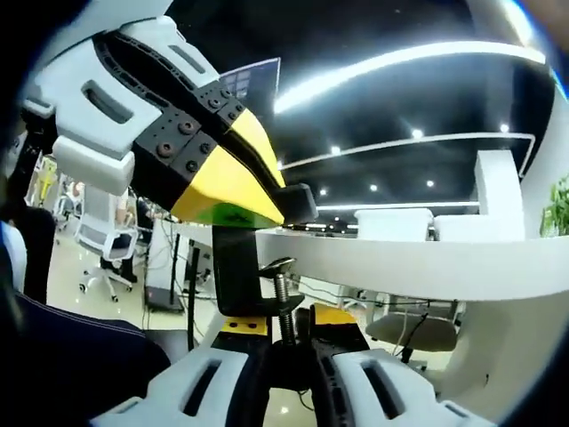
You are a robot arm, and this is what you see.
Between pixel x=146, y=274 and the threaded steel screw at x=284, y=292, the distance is 7.0 feet.
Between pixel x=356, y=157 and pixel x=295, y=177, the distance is 6.0 feet.
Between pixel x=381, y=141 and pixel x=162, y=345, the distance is 12.7 feet.
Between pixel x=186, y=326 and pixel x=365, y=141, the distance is 12.1 feet.
